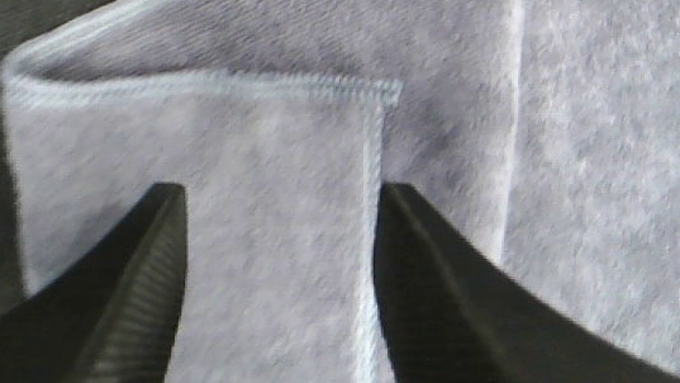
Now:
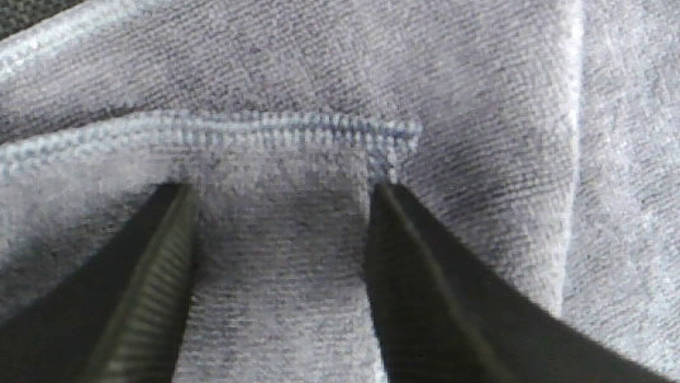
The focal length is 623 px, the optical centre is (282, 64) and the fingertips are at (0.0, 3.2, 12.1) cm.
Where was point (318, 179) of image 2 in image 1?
[323, 124]
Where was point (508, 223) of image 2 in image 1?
[463, 157]
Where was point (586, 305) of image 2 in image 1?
[532, 232]
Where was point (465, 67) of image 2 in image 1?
[434, 39]
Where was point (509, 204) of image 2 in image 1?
[464, 142]
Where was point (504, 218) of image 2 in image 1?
[460, 153]
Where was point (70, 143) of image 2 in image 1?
[136, 89]
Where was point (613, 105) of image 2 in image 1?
[555, 75]
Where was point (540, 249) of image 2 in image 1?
[486, 175]
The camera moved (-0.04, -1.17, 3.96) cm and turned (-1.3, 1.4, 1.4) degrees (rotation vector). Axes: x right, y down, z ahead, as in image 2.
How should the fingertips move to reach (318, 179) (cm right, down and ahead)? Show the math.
Same point in image 1: (323, 124)
Lens distortion: small
Without the rotation = (323, 124) rotated by (1.3, -1.4, -1.4) degrees = (309, 109)
Parallax in y = 109 - 179 = -70 px
Pixels from centre = 109 - 64 = 45 px
Depth = (focal length * move down - pixels from centre * move ahead) / parallax = (623 * (-1.17) - 45 * 3.96) / (-70) = (-728.91 - 178.2) / (-70) = -907.11 / (-70) = 13.0 cm
Right of the camera = (x - centre x) * depth / focal length = (318 - 282) * 13.0 / 623 = 0.8 cm
Down from the camera = (y - centre y) * depth / focal length = (179 - 64) * 13.0 / 623 = 2.4 cm
Offset = (right, down, depth) - fingertips = (0.8, 2.4, 13.0) - (0.0, 3.2, 12.1) = (0.8, -0.8, 0.9) cm
Would the fingertips close on that exact spot? maybe
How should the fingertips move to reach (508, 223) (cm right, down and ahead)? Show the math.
Same point in image 1: (463, 157)
Lens distortion: small
Without the rotation = (463, 157) rotated by (1.3, -1.4, -1.4) degrees = (448, 138)
Parallax in y = 138 - 223 = -85 px
Pixels from centre = 138 - 64 = 74 px
Depth = (focal length * move down - pixels from centre * move ahead) / parallax = (623 * (-1.17) - 74 * 3.96) / (-85) = (-728.91 - 293.04) / (-85) = -1021.95 / (-85) = 12.0 cm
Right of the camera = (x - centre x) * depth / focal length = (508 - 282) * 12.0 / 623 = 4.4 cm
Down from the camera = (y - centre y) * depth / focal length = (223 - 64) * 12.0 / 623 = 3.1 cm
Offset = (right, down, depth) - fingertips = (4.4, 3.1, 12.0) - (0.0, 3.2, 12.1) = (4.4, -0.1, -0.1) cm
Would the fingertips close on that exact spot? maybe
